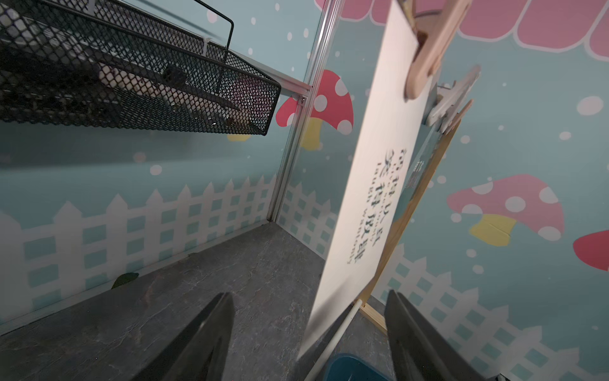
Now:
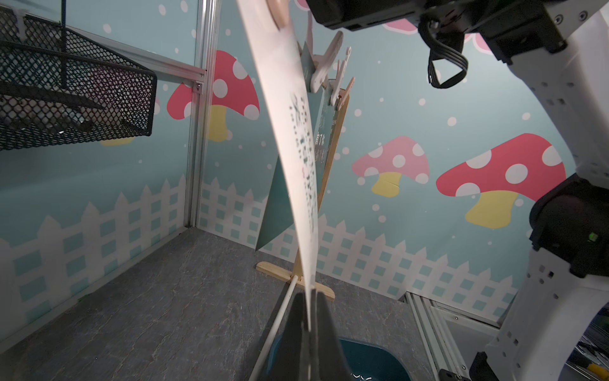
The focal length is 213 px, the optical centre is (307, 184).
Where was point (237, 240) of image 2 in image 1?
[308, 245]
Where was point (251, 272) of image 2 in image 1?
[316, 280]
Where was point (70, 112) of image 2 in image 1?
[222, 110]
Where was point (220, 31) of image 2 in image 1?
[331, 53]
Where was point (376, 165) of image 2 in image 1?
[480, 203]
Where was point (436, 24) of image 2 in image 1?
moved
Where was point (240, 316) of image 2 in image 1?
[301, 318]
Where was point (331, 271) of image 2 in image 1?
hidden
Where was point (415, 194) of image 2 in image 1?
[534, 251]
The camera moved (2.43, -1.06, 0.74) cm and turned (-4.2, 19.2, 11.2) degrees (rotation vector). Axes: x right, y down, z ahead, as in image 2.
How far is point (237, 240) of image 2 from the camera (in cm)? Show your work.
Same point in image 1: (308, 245)
Lens distortion: small
Corrected for the turn = (308, 245) rotated by (4.2, -19.2, -11.2) degrees = (246, 237)
Disparity in x = 246 - 237 = 9 px, too small to triangulate
Estimated depth ≈ 72.2 cm
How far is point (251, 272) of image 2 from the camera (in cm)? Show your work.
Same point in image 1: (316, 280)
Lens distortion: small, but non-square pixels can throw off triangulation
Estimated depth ≈ 57.0 cm
